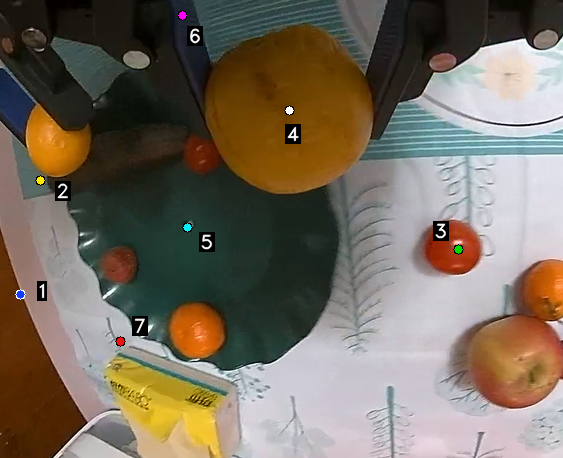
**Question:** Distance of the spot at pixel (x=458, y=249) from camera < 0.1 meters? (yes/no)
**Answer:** no

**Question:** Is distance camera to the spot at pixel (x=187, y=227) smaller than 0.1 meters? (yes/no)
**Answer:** no

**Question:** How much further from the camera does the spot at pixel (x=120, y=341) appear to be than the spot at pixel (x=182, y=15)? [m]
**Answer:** roughly 0.299 meters

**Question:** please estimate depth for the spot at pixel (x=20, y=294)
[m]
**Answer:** roughly 1.411 meters

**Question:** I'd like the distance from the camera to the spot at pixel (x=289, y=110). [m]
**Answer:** roughly 0.085 meters

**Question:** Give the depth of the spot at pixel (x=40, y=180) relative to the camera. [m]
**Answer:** roughly 0.338 meters

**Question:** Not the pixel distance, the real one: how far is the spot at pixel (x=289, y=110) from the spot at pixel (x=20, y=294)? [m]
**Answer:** roughly 1.885 meters

